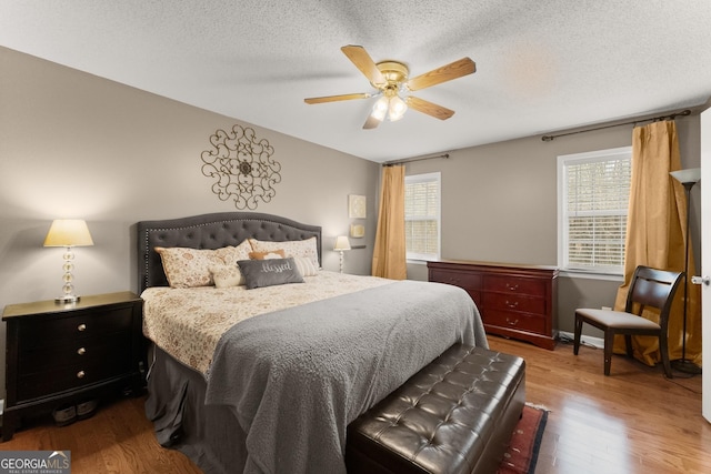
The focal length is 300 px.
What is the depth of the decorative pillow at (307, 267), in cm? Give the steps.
Opposite edges: (296, 266), (318, 266)
Actual span ≈ 23.6 cm
Span in the image = 318 − 296 = 22 px
Distance from the camera = focal length × actual span / span in the image = 300 × 23.6 / 22 = 321.8 cm
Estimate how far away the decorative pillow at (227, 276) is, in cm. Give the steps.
Opposite edges: (212, 278), (243, 278)
Actual span ≈ 27.0 cm
Span in the image = 243 − 212 = 31 px
Distance from the camera = focal length × actual span / span in the image = 300 × 27.0 / 31 = 261.3 cm
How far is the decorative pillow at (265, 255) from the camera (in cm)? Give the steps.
Opposite edges: (248, 256), (285, 253)
Actual span ≈ 36.6 cm
Span in the image = √((285 − 248)² + (256 − 253)²) = 37 px
Distance from the camera = focal length × actual span / span in the image = 300 × 36.6 / 37 = 296.8 cm
